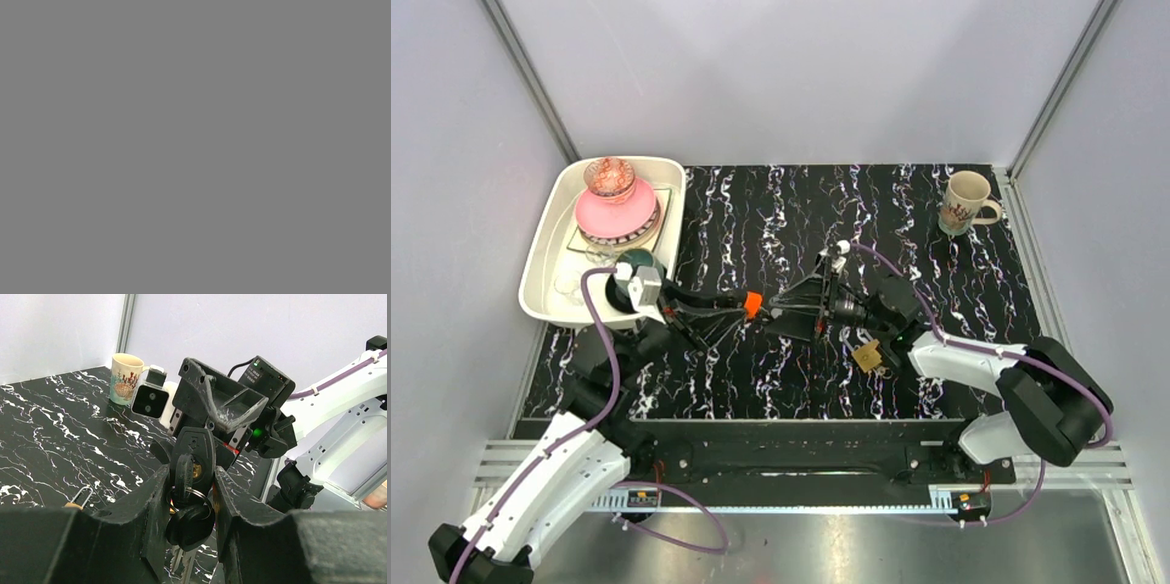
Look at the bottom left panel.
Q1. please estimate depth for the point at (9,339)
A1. 0.588 metres

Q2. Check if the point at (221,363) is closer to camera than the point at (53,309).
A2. No

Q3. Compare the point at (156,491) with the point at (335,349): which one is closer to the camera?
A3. The point at (156,491)

